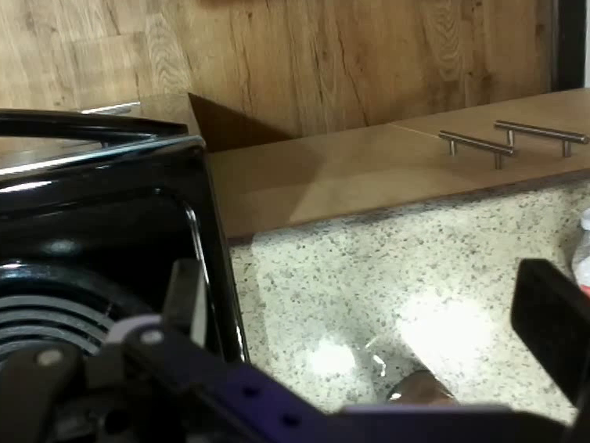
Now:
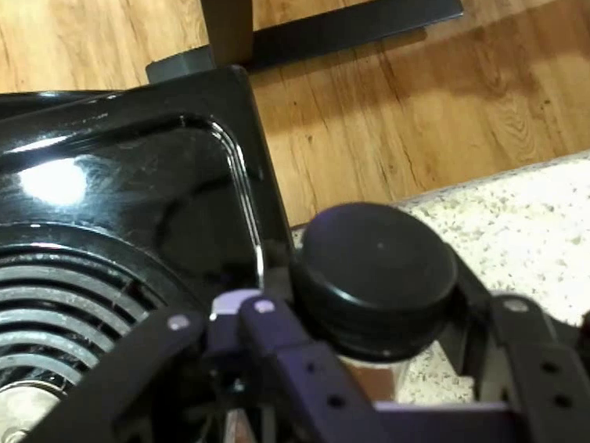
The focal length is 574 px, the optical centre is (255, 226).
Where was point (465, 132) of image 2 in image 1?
[399, 26]
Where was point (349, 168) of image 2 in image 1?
[285, 51]
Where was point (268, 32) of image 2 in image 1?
out of view
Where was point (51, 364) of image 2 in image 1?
hidden
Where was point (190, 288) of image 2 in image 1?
[155, 311]
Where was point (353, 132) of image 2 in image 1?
[293, 14]
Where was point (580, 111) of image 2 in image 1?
[505, 16]
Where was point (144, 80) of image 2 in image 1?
out of view
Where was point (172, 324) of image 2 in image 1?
on the gripper
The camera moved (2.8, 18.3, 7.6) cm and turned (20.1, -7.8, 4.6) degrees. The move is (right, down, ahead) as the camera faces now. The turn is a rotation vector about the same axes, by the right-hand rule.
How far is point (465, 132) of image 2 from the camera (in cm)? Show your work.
In image 1: (399, 26)
Lens distortion: small
Corrected for the turn = (399, 26) rotated by (-20.1, 7.8, -4.6) degrees = (466, 218)
Parallax in y = 218 - 132 = 86 px
Pixels from centre = 218 - 226 = -8 px
Depth = (focal length * move down - pixels from centre * move ahead) / parallax = (574 * 18.3 - (-8) * 7.6) / 86 = (10504.2 - (-60.8)) / 86 = 10565 / 86 = 122.8 cm
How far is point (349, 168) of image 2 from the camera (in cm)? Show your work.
In image 1: (285, 51)
Lens distortion: small
Corrected for the turn = (285, 51) rotated by (-20.1, 7.8, -4.6) degrees = (356, 252)
Parallax in y = 252 - 168 = 84 px
Pixels from centre = 252 - 226 = 26 px
Depth = (focal length * move down - pixels from centre * move ahead) / parallax = (574 * 18.3 - 26 * 7.6) / 84 = (10504.2 - 197.6) / 84 = 10306.6 / 84 = 122.7 cm
